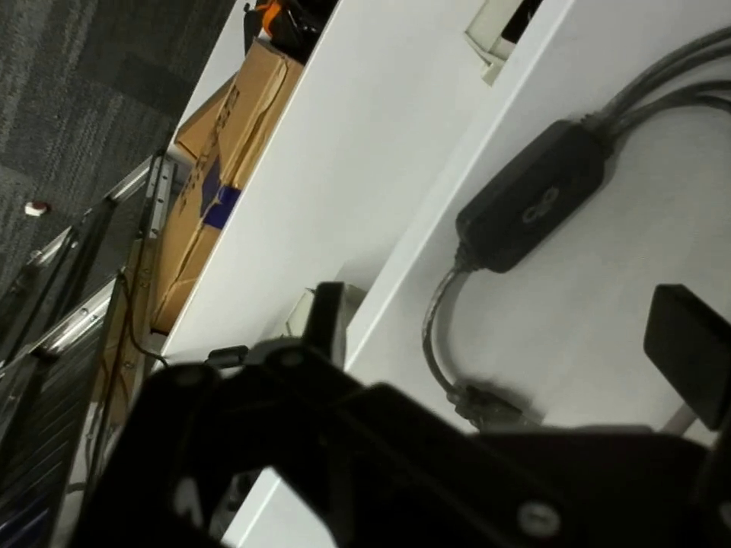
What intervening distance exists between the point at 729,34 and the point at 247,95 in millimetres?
604

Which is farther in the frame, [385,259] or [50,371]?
[50,371]

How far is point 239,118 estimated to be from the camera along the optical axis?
690 millimetres

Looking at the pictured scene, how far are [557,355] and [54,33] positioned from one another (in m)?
1.65

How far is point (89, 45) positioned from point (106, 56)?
4.4 centimetres

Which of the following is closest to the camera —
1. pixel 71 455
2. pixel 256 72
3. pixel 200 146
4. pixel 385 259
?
pixel 71 455

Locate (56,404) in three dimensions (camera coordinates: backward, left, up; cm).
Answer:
(-64.5, 34.4, -14.6)

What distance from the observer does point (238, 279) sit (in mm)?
565

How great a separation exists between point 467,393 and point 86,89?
162.4cm

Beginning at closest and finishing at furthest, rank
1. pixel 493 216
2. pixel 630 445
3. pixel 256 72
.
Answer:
1. pixel 630 445
2. pixel 493 216
3. pixel 256 72

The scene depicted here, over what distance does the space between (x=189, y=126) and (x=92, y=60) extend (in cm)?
67.1

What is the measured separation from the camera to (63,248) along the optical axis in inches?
51.84

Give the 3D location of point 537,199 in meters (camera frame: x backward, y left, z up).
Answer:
(-0.184, -0.058, 0.025)

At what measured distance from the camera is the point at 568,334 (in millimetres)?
231

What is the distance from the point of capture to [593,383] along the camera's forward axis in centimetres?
24.5

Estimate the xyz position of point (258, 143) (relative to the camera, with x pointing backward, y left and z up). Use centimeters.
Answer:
(-62.2, 11.7, 14.3)

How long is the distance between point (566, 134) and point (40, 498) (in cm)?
51.4

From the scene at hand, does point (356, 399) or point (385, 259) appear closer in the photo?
point (356, 399)

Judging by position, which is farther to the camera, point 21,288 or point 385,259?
point 21,288

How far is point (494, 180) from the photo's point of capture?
7.56 inches

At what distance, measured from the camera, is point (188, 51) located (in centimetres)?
155.7

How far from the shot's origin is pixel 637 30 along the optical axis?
18.6 centimetres

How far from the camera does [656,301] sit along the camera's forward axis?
6.04 inches
